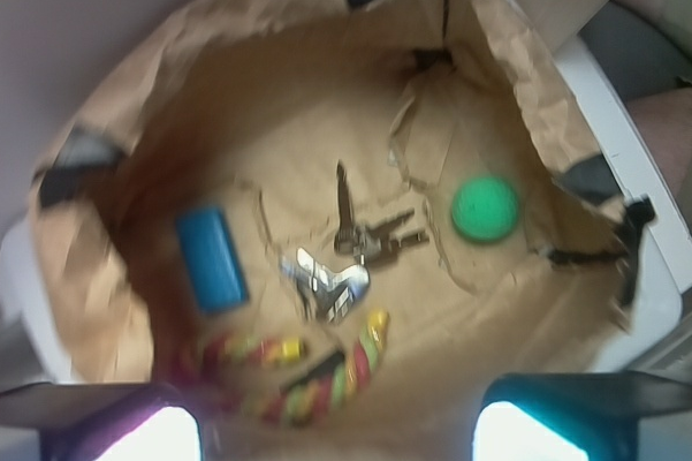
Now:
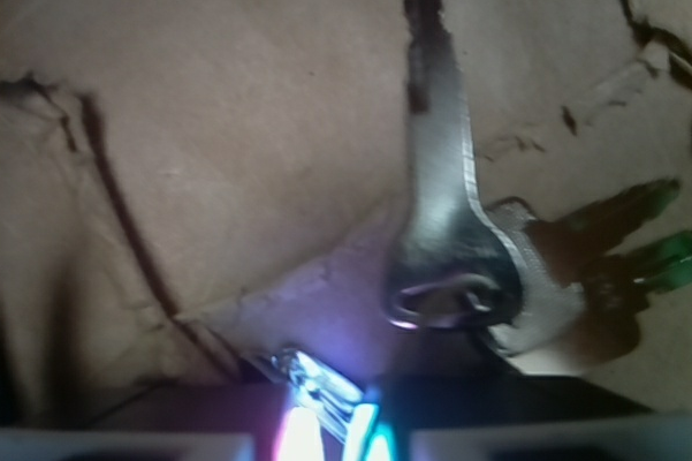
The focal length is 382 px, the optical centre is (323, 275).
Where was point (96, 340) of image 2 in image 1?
[253, 245]
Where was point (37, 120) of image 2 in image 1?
[247, 193]
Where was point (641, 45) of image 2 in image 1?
[406, 181]
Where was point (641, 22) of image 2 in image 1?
[406, 175]
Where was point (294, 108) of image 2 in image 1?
[307, 196]
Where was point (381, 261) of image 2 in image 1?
[325, 234]
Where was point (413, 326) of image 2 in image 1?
[332, 252]
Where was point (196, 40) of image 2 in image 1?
[286, 179]
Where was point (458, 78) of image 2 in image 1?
[349, 191]
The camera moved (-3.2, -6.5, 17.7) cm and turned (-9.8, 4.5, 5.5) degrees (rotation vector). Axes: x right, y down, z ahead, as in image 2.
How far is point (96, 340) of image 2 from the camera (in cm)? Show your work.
Same point in image 1: (253, 245)
Lens distortion: too large to triangulate
Estimated depth ≈ 5.8 cm
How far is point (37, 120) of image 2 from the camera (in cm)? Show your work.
Same point in image 1: (247, 193)
Lens distortion: too large to triangulate
Estimated depth ≈ 5.3 cm
